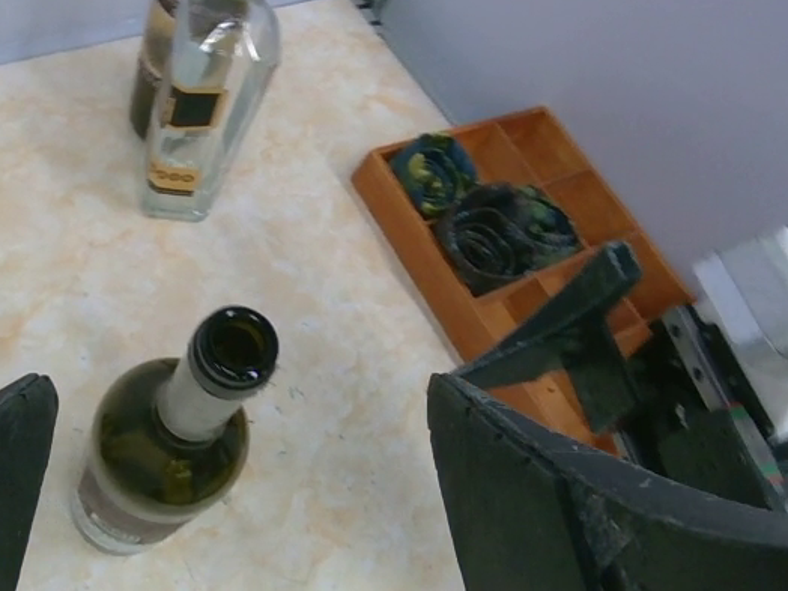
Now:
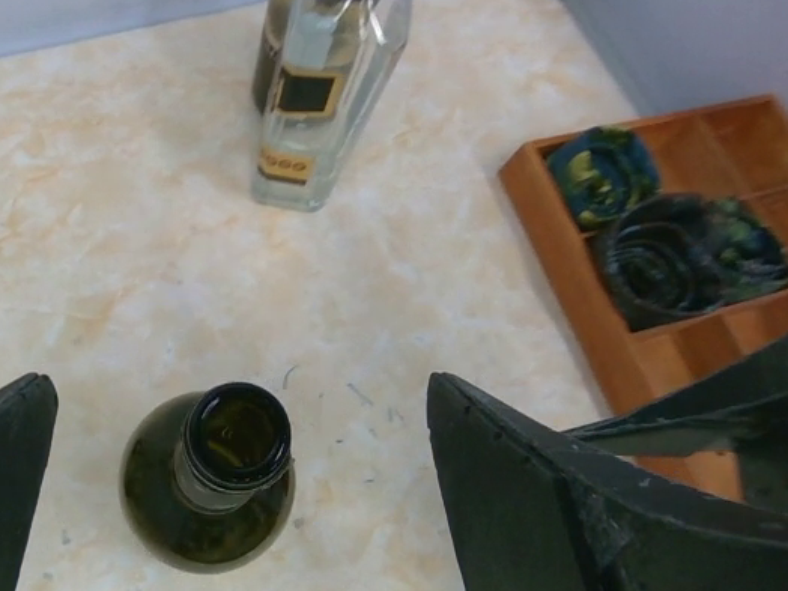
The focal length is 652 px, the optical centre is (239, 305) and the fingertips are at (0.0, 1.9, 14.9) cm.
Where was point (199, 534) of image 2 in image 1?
[176, 475]
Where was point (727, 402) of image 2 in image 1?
[563, 315]
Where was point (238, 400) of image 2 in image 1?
[231, 317]
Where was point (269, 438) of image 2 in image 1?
[261, 349]
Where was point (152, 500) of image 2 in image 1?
[132, 456]
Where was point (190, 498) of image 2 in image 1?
[177, 434]
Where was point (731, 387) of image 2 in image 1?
[565, 302]
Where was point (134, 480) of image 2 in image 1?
[110, 447]
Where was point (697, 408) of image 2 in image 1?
[544, 325]
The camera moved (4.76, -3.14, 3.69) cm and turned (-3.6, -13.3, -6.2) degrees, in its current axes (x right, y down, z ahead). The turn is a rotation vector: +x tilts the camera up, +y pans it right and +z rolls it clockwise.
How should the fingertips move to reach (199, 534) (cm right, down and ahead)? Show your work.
Same point in image 1: (176, 475)
Lens distortion: small
Corrected for the turn = (176, 475) rotated by (3.6, 13.3, 6.2) degrees = (312, 433)
Disparity in x = 312 − 199 = 113 px
Pixels from centre = 312 − 239 = 73 px
Depth = (focal length × move right − pixels from centre × move ahead) ÷ disparity = (652 × 4.76 − 73 × 3.69) ÷ 113 = (3103.52 − 269.37) ÷ 113 = 2834.15 ÷ 113 = 25.1 cm
Right of the camera = (x − centre x) × depth ÷ focal length = (199 − 239) × 25.1 ÷ 652 = -1.5 cm
Down from the camera = (y − centre y) × depth ÷ focal length = (534 − 305) × 25.1 ÷ 652 = 8.8 cm
Offset = (right, down, depth) − fingertips = (-1.5, 8.8, 25.1) − (0.0, 1.9, 14.9) = (-1.5, 6.9, 10.2) cm
If I closed now, would that point be between the fingertips? no
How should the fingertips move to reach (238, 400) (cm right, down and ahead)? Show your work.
Same point in image 1: (231, 317)
Lens distortion: small
Corrected for the turn = (231, 317) rotated by (3.6, 13.3, 6.2) degrees = (385, 283)
Disparity in x = 385 − 238 = 147 px
Pixels from centre = 385 − 239 = 146 px
Depth = (focal length × move right − pixels from centre × move ahead) ÷ disparity = (652 × 4.76 − 146 × 3.69) ÷ 147 = (3103.52 − 538.74) ÷ 147 = 2564.78 ÷ 147 = 17.4 cm
Right of the camera = (x − centre x) × depth ÷ focal length = (238 − 239) × 17.4 ÷ 652 = 0.0 cm
Down from the camera = (y − centre y) × depth ÷ focal length = (400 − 305) × 17.4 ÷ 652 = 2.5 cm
Offset = (right, down, depth) − fingertips = (0.0, 2.5, 17.4) − (0.0, 1.9, 14.9) = (0.0, 0.6, 2.5) cm
If I closed now, would that point be between the fingertips? no
